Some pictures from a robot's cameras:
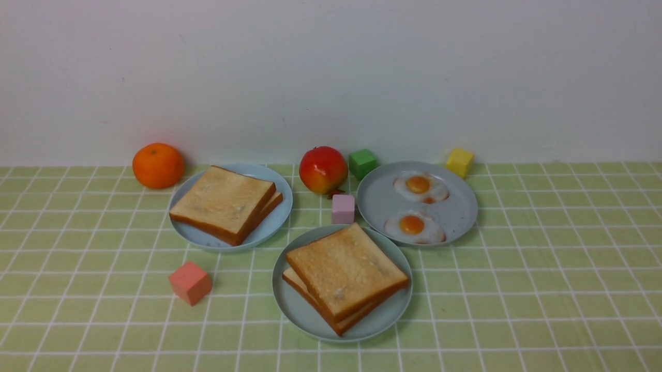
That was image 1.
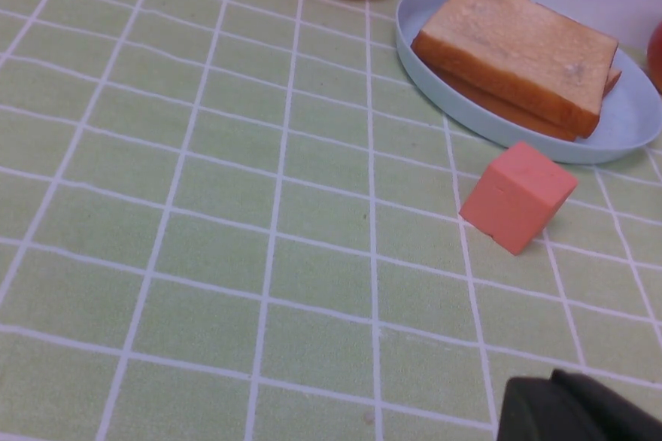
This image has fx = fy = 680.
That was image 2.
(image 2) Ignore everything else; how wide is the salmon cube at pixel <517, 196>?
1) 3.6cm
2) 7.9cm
1)
